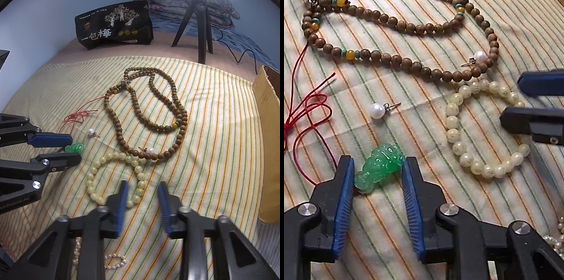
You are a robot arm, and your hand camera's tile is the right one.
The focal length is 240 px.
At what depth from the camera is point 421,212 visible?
8.7cm

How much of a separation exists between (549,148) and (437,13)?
4.88 inches

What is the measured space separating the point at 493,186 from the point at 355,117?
0.289 ft

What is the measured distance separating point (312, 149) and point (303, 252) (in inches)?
2.77

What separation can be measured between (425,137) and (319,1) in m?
0.117

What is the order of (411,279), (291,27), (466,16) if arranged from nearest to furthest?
(411,279), (291,27), (466,16)

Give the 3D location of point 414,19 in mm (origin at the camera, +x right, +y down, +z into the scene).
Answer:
(-5, -84, 154)

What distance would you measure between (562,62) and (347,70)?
17.0 centimetres

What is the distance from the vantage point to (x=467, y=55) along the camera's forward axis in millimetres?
154

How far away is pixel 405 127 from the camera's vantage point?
0.134 m

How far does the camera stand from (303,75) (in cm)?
13.0

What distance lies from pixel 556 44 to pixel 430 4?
11.5 cm

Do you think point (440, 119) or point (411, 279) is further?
point (440, 119)

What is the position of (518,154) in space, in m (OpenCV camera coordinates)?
(0.059, 0.010, 0.142)

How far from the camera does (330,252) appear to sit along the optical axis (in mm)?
68

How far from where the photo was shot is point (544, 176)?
143 millimetres

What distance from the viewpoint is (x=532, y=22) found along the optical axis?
0.177 m

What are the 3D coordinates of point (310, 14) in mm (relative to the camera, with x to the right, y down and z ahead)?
(-77, -87, 138)

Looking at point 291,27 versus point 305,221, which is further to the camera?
point 291,27

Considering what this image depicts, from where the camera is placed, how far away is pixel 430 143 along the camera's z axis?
5.29 inches

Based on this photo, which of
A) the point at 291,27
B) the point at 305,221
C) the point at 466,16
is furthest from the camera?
the point at 466,16

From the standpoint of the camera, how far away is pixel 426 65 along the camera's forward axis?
146mm

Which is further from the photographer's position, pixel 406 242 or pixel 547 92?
pixel 547 92
